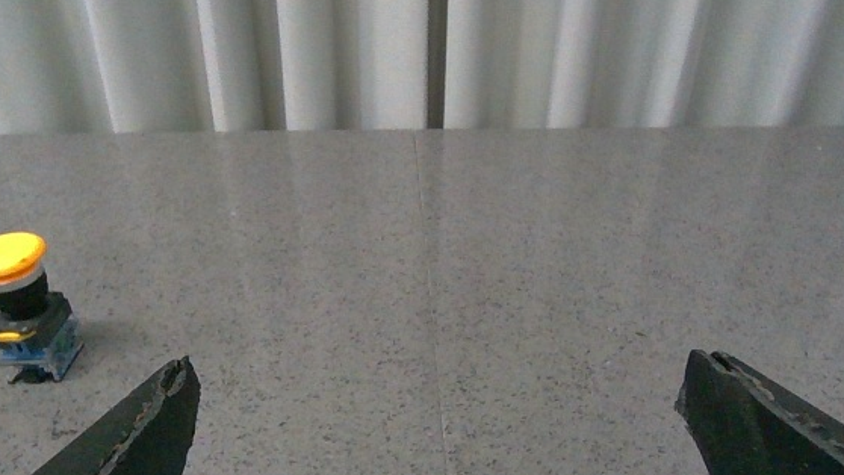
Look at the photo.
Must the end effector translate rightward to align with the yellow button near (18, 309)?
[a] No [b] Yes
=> a
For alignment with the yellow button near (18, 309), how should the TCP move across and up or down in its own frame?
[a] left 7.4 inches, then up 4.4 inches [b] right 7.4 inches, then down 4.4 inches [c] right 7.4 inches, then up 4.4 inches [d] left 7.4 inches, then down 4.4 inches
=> d
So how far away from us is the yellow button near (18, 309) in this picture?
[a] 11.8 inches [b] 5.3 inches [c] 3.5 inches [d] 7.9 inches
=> a
